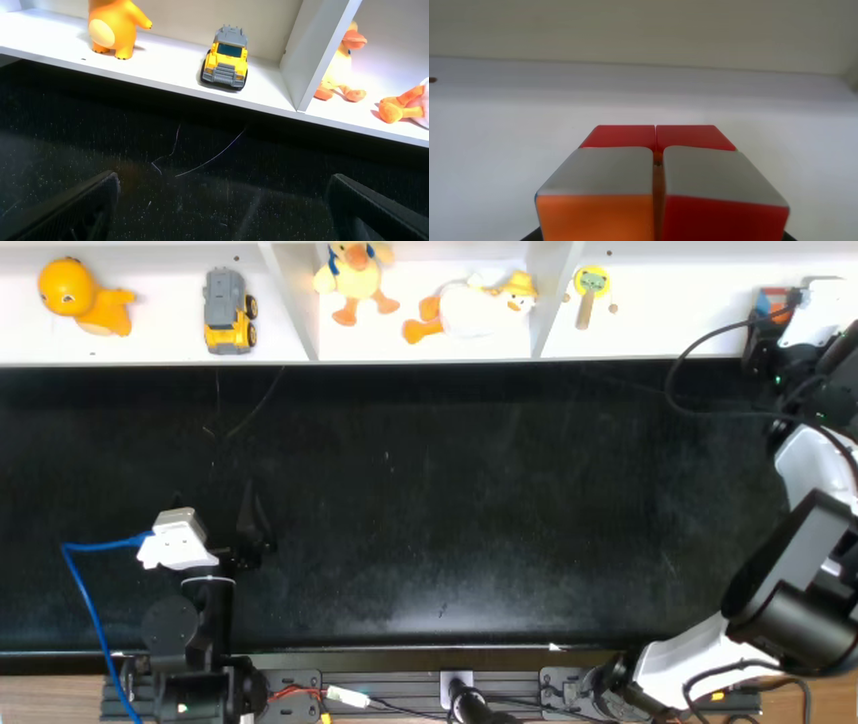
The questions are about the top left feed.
So which is further, the soft duck at (338, 67) or the surface at (234, 201)?
(A) the soft duck at (338, 67)
(B) the surface at (234, 201)
=> A
Is the distance from the camera to the shelf at (167, 76) greater than the distance to the surface at (104, 228)?
(A) Yes
(B) No
=> A
Guess how far the table at (200, 166) is from the lens.
(A) 0.301 meters
(B) 0.187 meters
=> A
Can you tell if the orange duck at (115, 27) is more than 0.17 meters away from the camera?
(A) No
(B) Yes
=> B
What depth would a depth sensor at the camera report for the surface at (13, 185)?
(A) 0.233 meters
(B) 0.147 meters
(C) 0.584 meters
(D) 0.369 meters
=> A
Report the depth value at the truck at (226, 56).
(A) 0.276 meters
(B) 0.130 meters
(C) 0.062 meters
=> A
